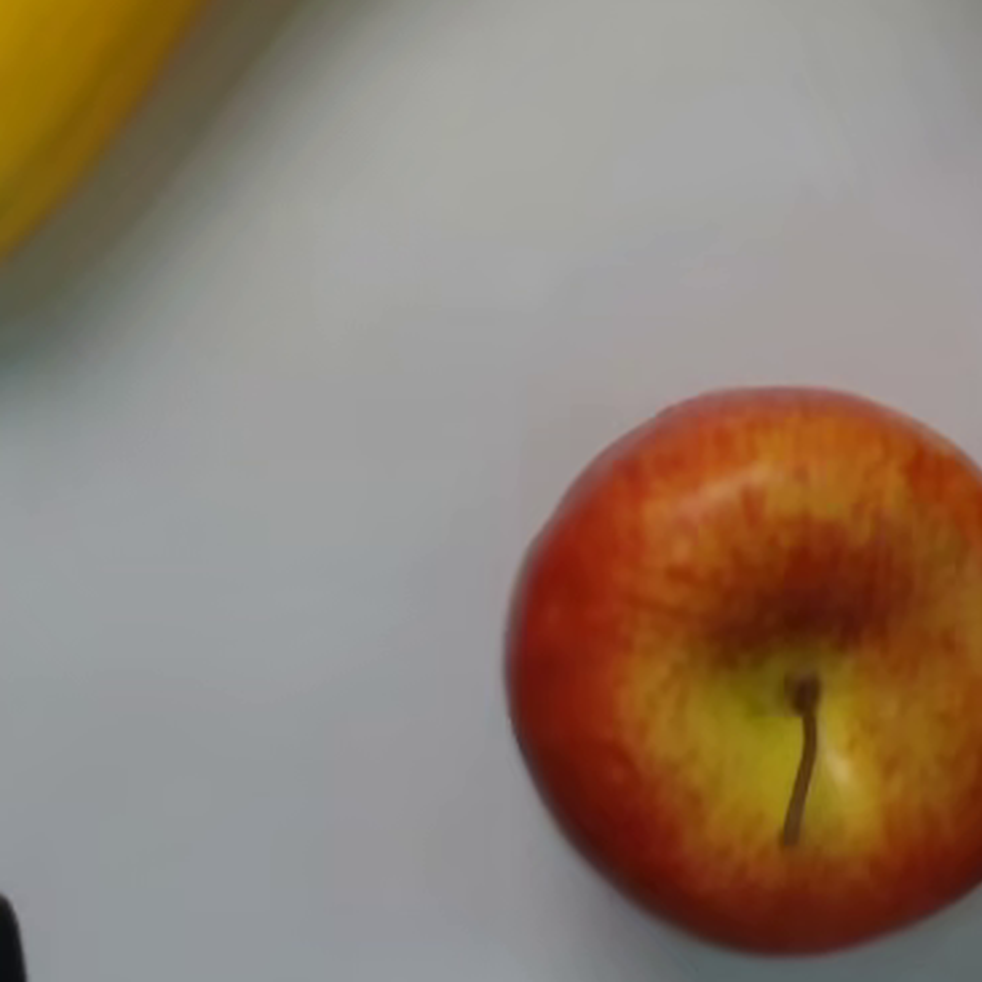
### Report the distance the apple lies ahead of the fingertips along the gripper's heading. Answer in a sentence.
In the gripper's forward direction, the gap from the tips to the apple measures 9.0 cm.

